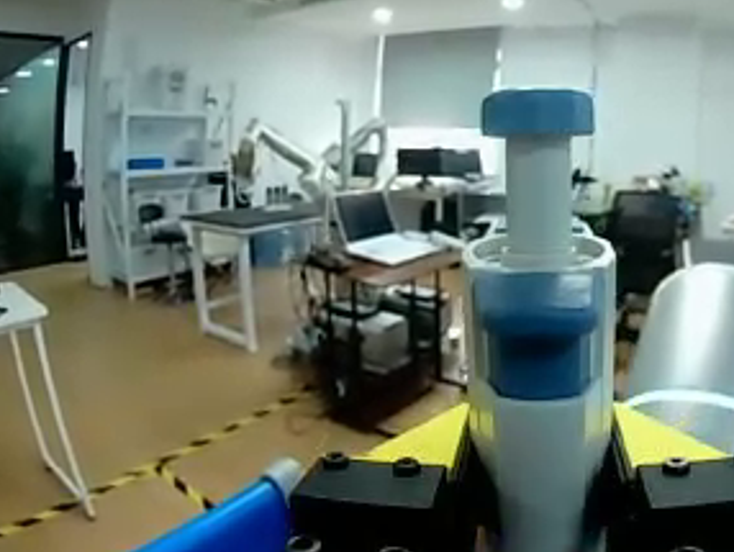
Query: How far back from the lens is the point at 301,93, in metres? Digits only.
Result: 5.70
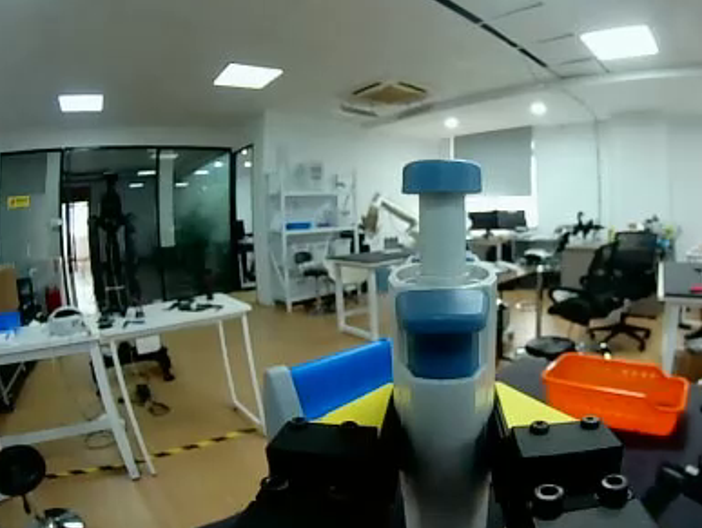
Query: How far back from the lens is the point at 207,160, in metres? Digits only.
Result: 5.80
